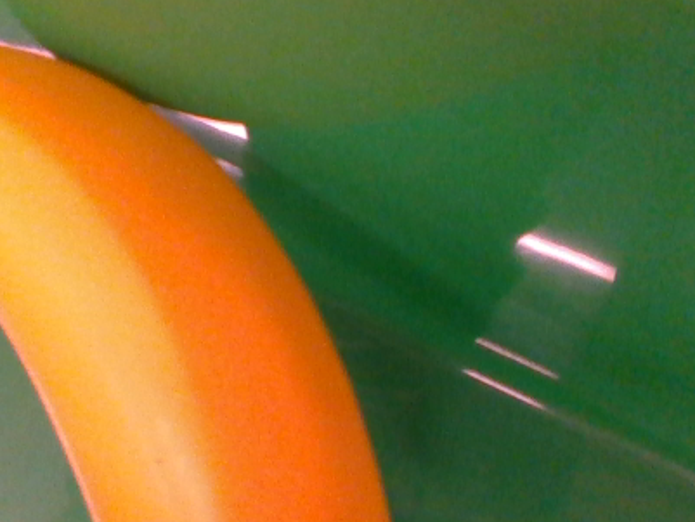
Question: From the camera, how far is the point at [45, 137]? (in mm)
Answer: I'd estimate 123 mm.

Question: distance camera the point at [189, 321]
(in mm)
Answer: 114 mm, roughly.

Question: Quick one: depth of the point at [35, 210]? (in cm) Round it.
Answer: The camera is 12 cm from the point at [35, 210].

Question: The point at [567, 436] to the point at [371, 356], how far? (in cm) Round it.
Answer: 4 cm

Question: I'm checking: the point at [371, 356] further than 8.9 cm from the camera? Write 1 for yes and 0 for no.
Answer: 1

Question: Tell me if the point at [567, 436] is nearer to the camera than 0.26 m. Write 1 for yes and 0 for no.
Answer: 1

